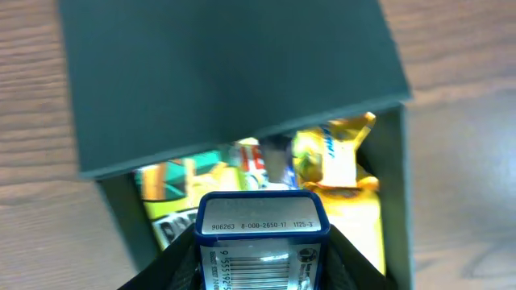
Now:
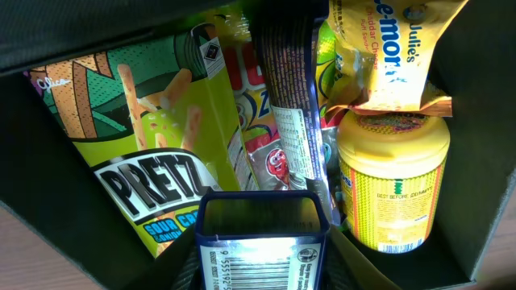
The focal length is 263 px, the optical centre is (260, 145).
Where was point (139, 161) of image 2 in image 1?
[188, 215]
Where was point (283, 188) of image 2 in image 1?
hidden
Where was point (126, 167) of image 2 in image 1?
[178, 219]
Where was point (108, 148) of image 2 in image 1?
[167, 206]
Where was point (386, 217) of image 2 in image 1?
hidden
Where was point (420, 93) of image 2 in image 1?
[355, 176]
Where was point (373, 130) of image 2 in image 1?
[331, 197]
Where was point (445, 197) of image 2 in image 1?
[389, 247]
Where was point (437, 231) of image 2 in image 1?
[391, 277]
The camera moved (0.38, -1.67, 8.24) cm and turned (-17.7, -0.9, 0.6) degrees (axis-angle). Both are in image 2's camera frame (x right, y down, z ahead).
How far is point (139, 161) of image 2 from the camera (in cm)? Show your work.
Same point in image 1: (188, 215)
Lens distortion: small
Without the rotation = (188, 215) rotated by (17.7, 0.9, -0.6) degrees = (195, 133)
Shift in x = 195 - 139 = 56 px
Pixels from centre = 195 - 260 = -65 px
Depth = (focal length · move right - pixels from centre · move ahead) / shift = (263 · 0.38 - (-65) · 8.24) / 56 = (99.94 - (-535.6)) / 56 = 635.54 / 56 = 11.3 cm
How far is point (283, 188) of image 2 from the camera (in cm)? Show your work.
Same point in image 1: hidden, so can't triangulate
Estimated depth ≈ 17.0 cm
